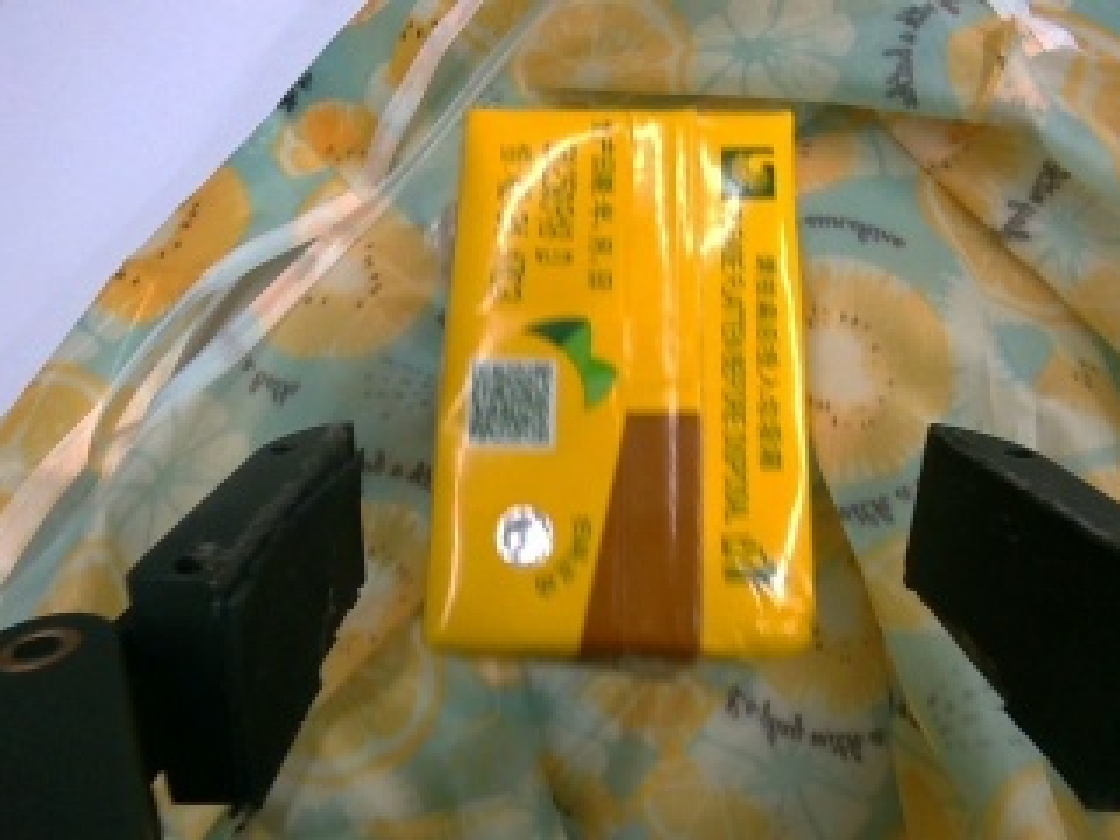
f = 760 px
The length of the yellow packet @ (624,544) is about 0.063 m.
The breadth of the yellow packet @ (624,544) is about 0.039 m.
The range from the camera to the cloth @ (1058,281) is 0.159 m.
